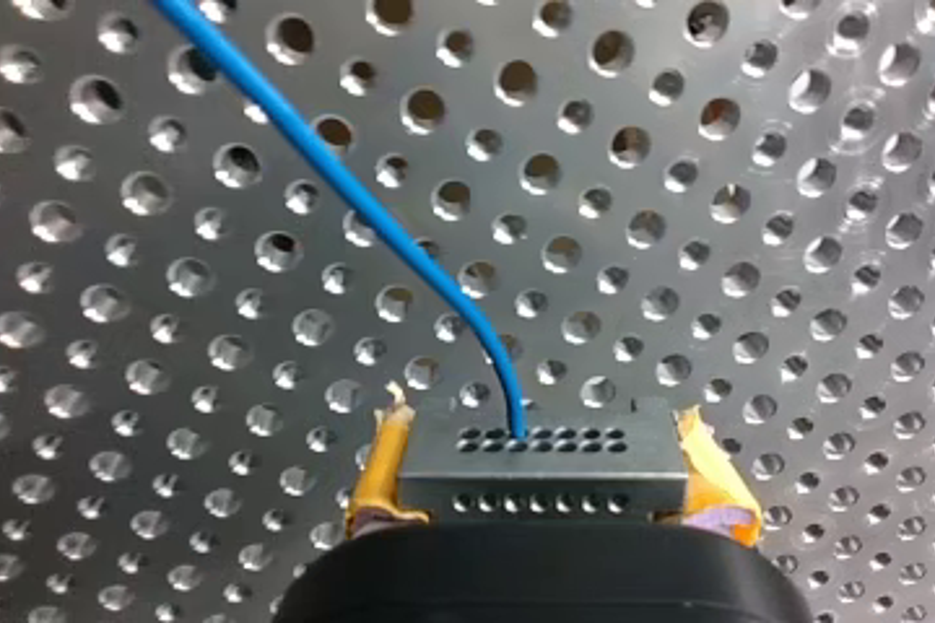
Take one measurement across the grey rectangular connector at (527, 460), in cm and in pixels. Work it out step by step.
Actual size ≈ 4.0 cm
Endpoints: (406, 460), (681, 460)
Size in pixels = 681 − 406 = 275 px
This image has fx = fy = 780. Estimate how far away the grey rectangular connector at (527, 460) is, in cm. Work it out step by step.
Distance = focal length × actual size / size in pixels = 780 × 4.0 / 275 = 11.3 cm
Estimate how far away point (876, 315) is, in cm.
20.0
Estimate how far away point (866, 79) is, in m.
0.171
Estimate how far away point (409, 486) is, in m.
0.111
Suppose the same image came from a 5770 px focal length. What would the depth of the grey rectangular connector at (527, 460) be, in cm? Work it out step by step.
Distance = focal length × actual size / size in pixels = 5770 × 4.0 / 275 = 83.9 cm
